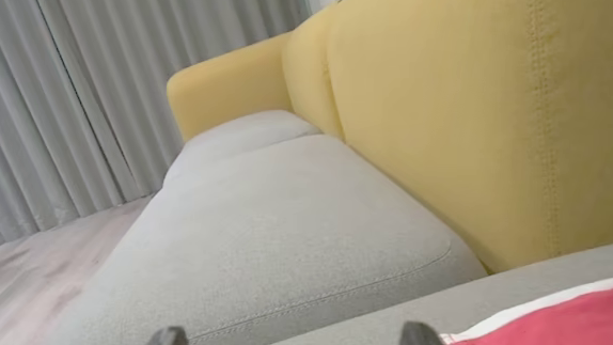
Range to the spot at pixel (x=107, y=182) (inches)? 140.5 inches
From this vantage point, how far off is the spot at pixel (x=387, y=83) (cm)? 98.2 centimeters
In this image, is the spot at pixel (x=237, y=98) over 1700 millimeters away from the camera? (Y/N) Y
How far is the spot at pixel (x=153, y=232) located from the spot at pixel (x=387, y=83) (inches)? 19.0 inches
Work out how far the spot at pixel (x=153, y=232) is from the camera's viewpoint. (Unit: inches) 35.9 inches
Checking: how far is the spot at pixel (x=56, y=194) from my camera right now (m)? 3.539 meters
